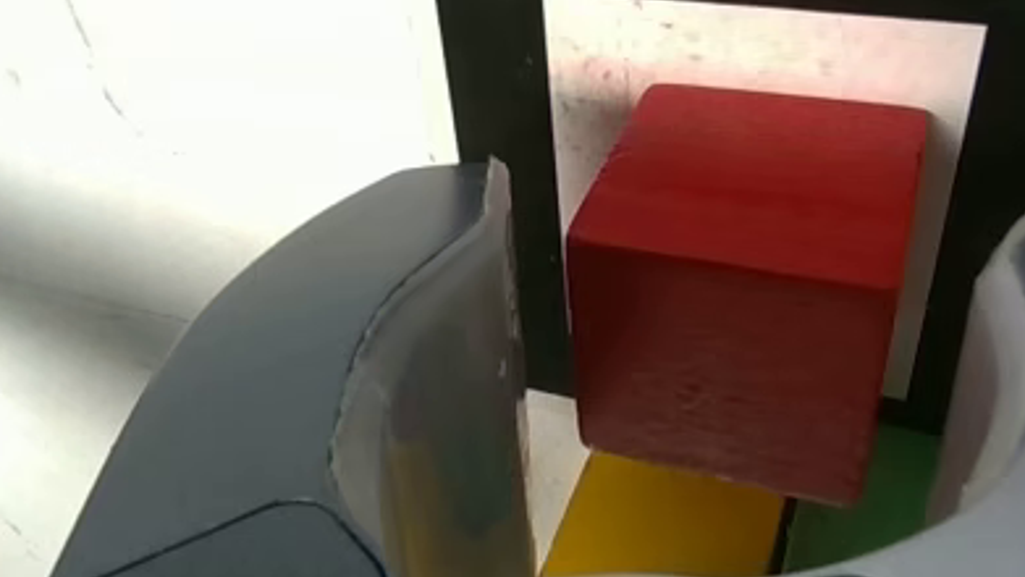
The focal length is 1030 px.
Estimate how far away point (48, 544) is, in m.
0.374
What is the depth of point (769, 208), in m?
0.130
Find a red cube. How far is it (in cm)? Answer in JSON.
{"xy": [735, 253], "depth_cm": 12.5}
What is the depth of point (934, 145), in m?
0.145
